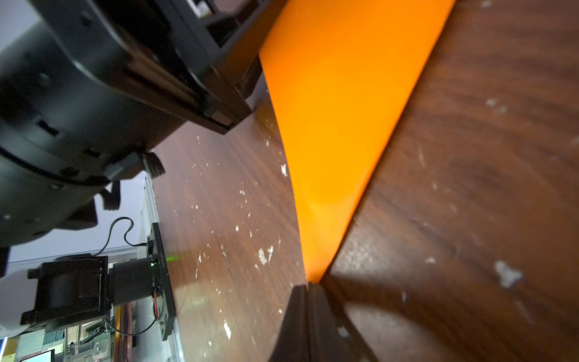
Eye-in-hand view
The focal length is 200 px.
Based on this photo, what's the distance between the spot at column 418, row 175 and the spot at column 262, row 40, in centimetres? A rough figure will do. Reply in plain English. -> The estimated distance from the spot at column 262, row 40 to the spot at column 418, row 175 is 9 centimetres.
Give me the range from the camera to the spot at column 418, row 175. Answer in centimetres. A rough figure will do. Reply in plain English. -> The depth of the spot at column 418, row 175 is 7 centimetres.
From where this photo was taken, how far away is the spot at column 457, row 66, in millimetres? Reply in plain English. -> The depth of the spot at column 457, row 66 is 62 millimetres.
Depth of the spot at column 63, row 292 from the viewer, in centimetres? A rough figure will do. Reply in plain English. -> The spot at column 63, row 292 is at a depth of 27 centimetres.
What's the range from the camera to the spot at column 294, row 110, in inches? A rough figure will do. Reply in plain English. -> In camera coordinates, the spot at column 294, row 110 has a depth of 4 inches.
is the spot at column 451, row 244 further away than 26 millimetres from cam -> yes
